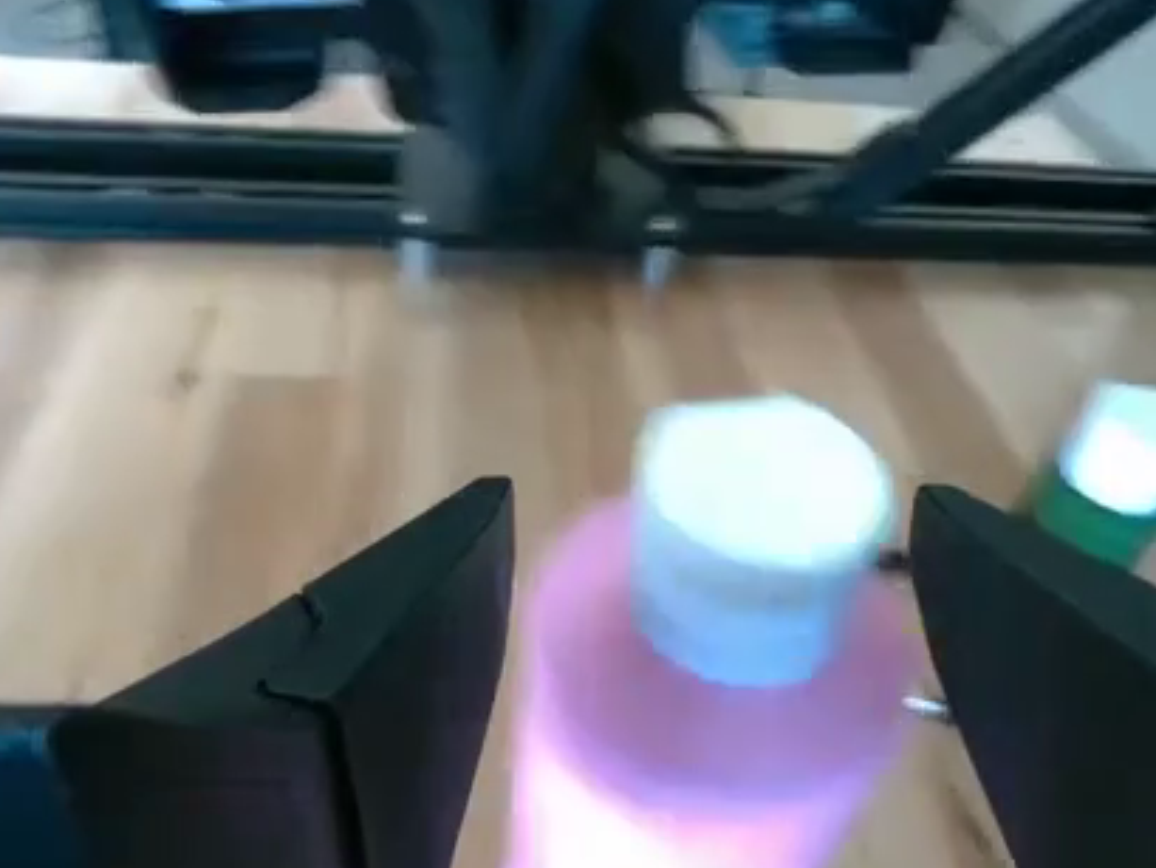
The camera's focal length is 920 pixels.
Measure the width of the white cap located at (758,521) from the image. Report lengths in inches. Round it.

1 inch

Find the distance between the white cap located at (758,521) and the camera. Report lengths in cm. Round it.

9 centimetres

